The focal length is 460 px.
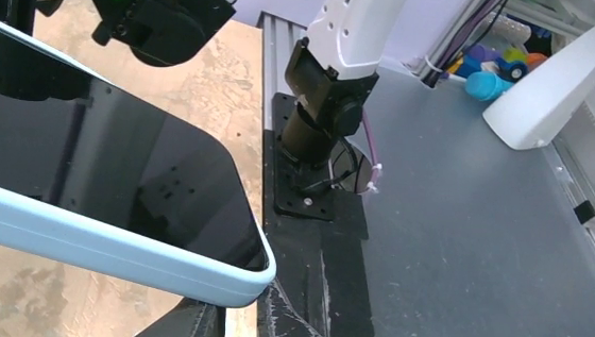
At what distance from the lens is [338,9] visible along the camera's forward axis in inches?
16.39

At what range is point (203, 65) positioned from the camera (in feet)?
2.043

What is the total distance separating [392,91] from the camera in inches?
29.67

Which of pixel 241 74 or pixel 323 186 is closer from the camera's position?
pixel 323 186

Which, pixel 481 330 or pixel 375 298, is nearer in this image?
pixel 375 298

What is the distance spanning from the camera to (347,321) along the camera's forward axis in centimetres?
43.6

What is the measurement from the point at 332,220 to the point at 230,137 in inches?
6.20

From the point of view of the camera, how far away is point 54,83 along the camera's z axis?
130 mm

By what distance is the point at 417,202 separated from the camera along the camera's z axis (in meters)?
0.598

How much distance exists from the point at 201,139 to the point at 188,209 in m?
0.044

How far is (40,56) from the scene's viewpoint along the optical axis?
0.448 feet

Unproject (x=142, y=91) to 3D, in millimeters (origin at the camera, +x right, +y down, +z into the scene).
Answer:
(-185, -91, 543)

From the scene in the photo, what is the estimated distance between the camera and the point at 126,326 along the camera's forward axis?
356 mm

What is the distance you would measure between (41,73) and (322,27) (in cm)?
33.7

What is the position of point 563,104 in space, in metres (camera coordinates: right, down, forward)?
(0.408, -0.096, 0.739)

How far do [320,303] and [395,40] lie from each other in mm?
517

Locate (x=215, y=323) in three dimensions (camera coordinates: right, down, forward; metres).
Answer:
(-0.021, 0.039, 0.112)

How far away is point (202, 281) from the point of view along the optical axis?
4.18 inches

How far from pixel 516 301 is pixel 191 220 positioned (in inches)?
21.40

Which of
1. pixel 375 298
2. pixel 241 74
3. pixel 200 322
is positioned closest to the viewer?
pixel 200 322

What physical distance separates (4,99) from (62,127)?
0.015 metres

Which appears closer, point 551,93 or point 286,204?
point 286,204

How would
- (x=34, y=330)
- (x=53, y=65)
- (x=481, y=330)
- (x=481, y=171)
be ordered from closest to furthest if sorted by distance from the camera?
1. (x=53, y=65)
2. (x=34, y=330)
3. (x=481, y=330)
4. (x=481, y=171)
